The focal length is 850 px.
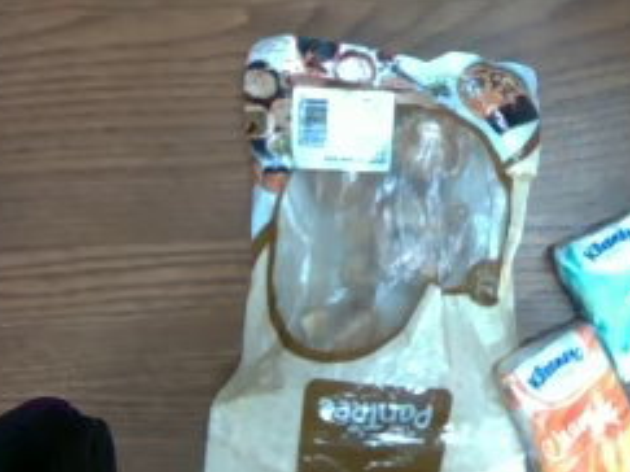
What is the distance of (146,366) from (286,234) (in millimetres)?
97

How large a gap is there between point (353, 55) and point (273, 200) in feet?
0.271

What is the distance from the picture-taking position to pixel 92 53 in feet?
1.536

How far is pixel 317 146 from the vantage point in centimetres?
41.6

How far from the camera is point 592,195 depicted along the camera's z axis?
0.426 meters

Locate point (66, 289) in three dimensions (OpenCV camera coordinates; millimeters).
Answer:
(-120, 25, 464)

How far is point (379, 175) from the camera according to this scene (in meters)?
0.414

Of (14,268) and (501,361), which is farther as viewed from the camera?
(14,268)

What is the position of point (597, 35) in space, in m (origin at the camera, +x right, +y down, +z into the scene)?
(0.151, -0.108, 0.429)

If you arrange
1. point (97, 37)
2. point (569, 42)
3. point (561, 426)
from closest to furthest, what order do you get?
point (561, 426) < point (569, 42) < point (97, 37)

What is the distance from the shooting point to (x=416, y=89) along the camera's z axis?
1.366 feet

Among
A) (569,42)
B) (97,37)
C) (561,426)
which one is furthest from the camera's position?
(97,37)

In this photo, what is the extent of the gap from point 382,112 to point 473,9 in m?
0.084

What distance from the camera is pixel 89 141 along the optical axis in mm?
466

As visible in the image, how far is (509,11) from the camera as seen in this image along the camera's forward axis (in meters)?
0.437

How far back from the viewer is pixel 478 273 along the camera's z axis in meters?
0.417

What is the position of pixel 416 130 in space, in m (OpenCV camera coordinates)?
(0.050, -0.051, 0.412)

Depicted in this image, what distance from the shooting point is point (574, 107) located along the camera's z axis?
0.430 metres

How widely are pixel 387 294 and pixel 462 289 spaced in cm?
3.7

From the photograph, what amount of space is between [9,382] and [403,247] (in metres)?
0.206

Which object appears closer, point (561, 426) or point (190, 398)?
point (561, 426)

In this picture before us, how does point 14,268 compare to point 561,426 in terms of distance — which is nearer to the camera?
point 561,426
